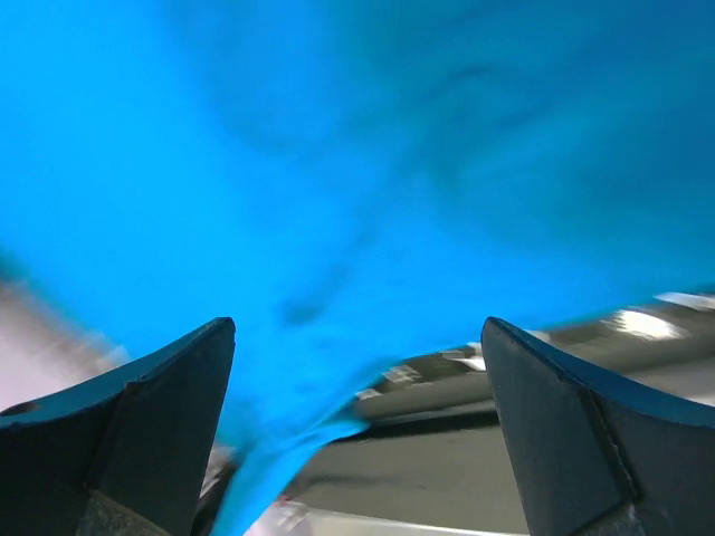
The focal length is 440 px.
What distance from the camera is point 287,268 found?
0.255 meters

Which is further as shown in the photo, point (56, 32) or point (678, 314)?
point (56, 32)

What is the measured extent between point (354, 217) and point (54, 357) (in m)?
0.766

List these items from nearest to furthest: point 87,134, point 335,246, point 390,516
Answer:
point 335,246 → point 87,134 → point 390,516

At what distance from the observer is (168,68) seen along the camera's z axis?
208 mm

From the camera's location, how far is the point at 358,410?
338 mm

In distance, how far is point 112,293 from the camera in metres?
0.414

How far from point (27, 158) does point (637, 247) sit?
1.332 feet

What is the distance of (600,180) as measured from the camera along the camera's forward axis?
0.474 feet

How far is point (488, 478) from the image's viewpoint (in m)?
0.300

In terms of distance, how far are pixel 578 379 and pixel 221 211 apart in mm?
215

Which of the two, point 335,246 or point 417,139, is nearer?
point 417,139

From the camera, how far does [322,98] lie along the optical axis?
17.7 cm

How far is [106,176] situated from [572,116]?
28.7 centimetres

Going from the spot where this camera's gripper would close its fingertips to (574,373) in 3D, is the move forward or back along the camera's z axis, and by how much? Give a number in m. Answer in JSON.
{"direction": "back", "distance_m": 0.055}

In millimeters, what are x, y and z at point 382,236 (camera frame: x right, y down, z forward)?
(10, -17, 207)

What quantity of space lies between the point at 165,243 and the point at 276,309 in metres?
0.096

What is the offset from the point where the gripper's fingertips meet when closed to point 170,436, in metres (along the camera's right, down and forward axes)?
(-0.043, 0.018, -0.049)

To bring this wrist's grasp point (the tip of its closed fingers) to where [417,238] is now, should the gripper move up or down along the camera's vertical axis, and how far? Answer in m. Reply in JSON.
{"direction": "up", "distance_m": 0.035}

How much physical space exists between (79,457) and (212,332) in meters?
0.062

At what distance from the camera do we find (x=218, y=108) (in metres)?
0.207

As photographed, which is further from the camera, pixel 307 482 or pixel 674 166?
pixel 307 482

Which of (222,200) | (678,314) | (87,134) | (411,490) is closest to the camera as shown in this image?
(678,314)

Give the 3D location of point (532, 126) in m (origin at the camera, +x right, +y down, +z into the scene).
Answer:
(0.056, -0.048, 0.144)

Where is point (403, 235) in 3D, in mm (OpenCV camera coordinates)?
(19, -17, 201)

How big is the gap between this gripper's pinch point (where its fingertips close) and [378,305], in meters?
0.091

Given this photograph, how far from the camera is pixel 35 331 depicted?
0.734 metres
